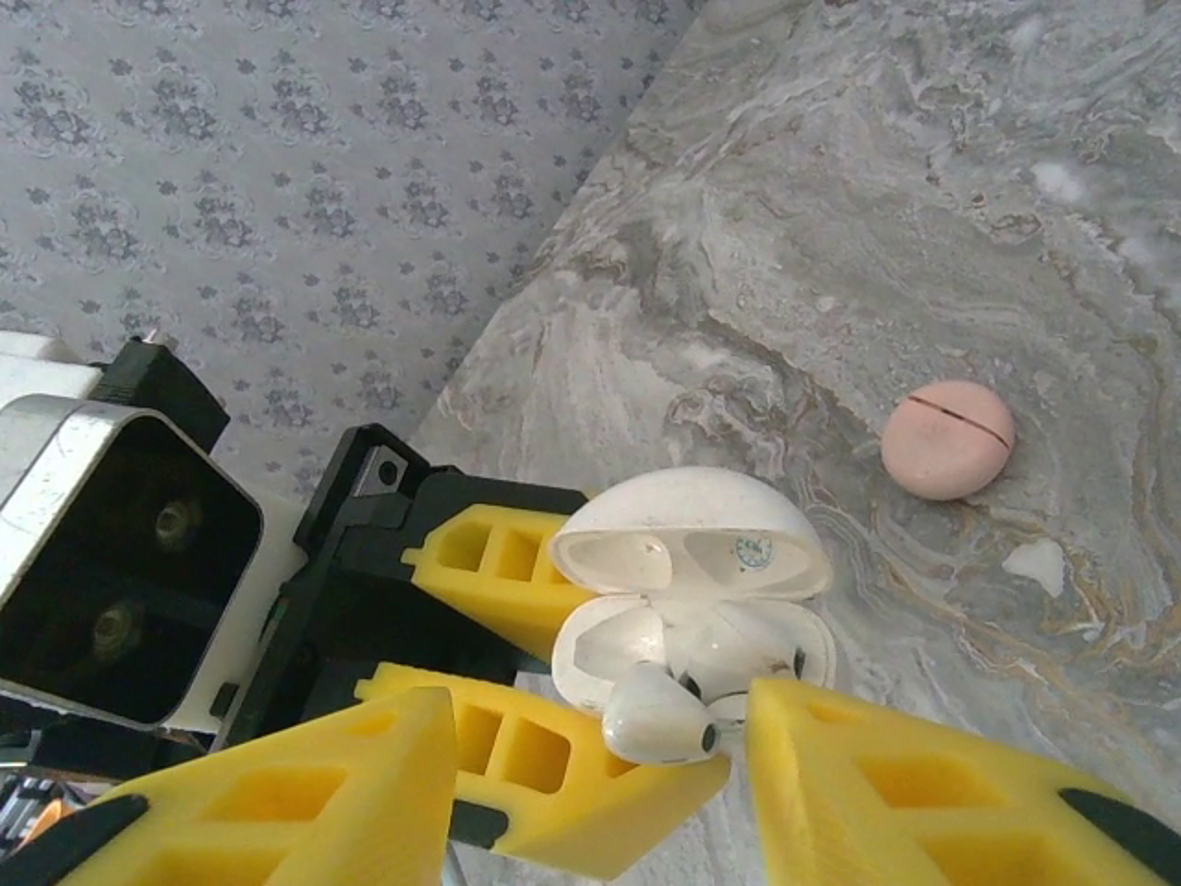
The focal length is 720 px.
Input: If the gripper were directly over the pink round pod but should be over the earbud at 657,724, which way should it shift to correct the error, left or right?
Output: left
Input: If the rule is 'grab the pink round pod unless it is closer to the camera than the earbud at 657,724', should the pink round pod be grabbed?
Output: yes
Input: Suppose a calibration error shifted a marker from the earbud at 657,724 to the pink round pod. In which direction is the shift, right or left?
Output: right
Input: If the ratio of the length of the earbud at 657,724 to the length of the pink round pod were reported as less than 1, would that be an error?
Output: no
Input: Which one would leave more free room on a small plate if set down on it, the pink round pod or the earbud at 657,724?
Output: the earbud
Input: To stretch a string straight from the camera to one object, which needs the longer string, the pink round pod or the earbud at 657,724?
Output: the pink round pod
